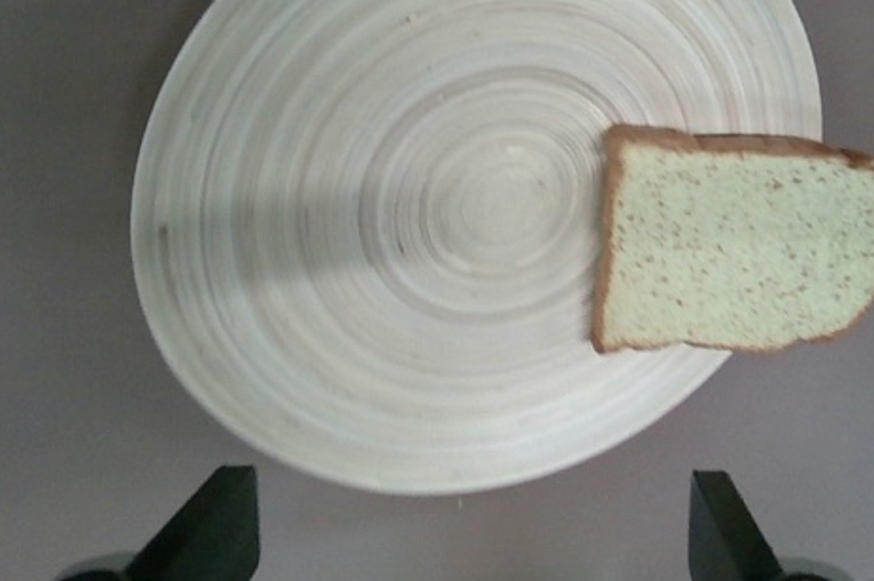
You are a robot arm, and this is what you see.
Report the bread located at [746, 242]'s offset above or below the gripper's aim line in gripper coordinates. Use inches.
Up 1.2 inches
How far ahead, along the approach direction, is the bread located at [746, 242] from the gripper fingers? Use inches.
7.1 inches
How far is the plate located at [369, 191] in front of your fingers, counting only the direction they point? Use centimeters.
15.3 centimeters
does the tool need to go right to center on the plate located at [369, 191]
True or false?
False
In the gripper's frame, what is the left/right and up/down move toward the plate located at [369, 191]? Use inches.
Left 2.2 inches and up 2.2 inches
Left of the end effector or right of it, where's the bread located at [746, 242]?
Right
